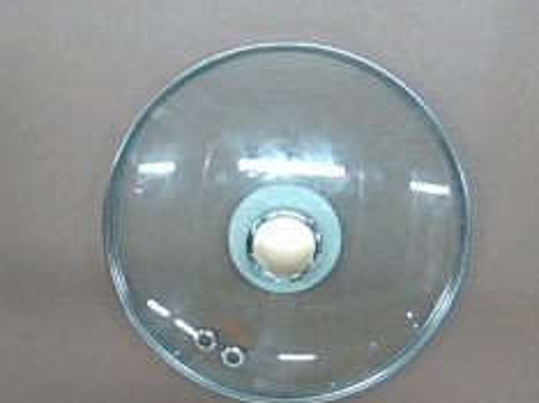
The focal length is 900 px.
<question>Tell me the coordinates of the lid in the camera's frame of reference, where the axes are x forward, y left, z up, in cm.</question>
<answer>[53.2, -1.3, 1.2]</answer>
